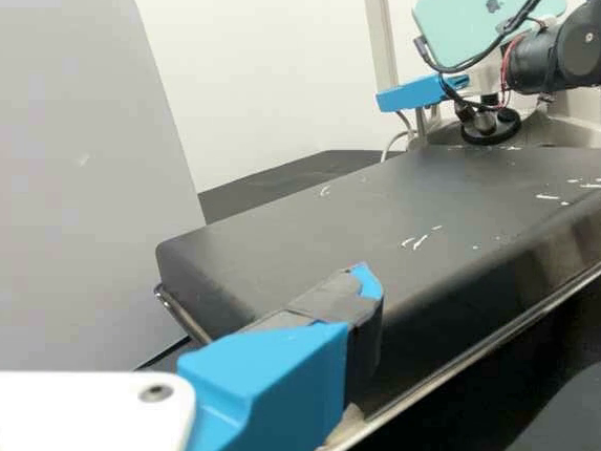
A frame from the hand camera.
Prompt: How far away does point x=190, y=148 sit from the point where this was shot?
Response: 1295 mm.

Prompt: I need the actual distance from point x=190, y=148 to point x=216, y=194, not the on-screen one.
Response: 150 mm.

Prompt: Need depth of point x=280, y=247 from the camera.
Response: 372 mm.

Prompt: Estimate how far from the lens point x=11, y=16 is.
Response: 386 mm.

